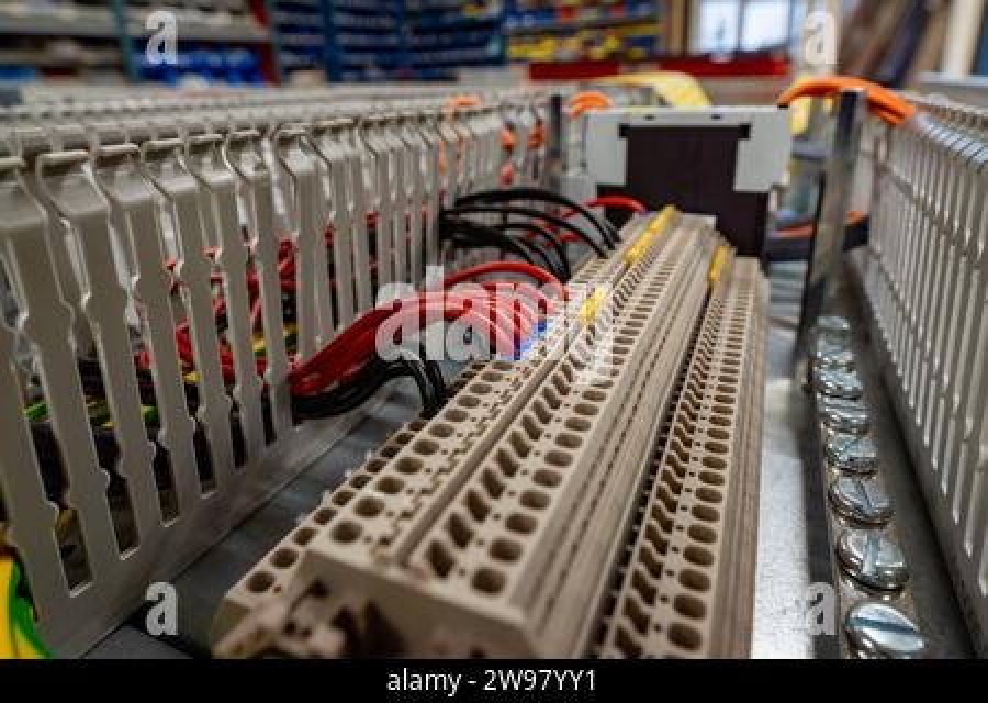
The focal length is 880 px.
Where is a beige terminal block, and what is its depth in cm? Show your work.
Location: (552, 486)
Edges: (218, 653), (762, 350)
Span in pixels = √((762 - 218)² + (653 - 350)²) = 623 px
Real span ≈ 8.5 cm
Depth = focal length × real span / span in pixels = 880 × 8.5 / 623 = 12.0 cm
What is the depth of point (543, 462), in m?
0.12
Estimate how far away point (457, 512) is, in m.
0.11
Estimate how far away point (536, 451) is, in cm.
12.1
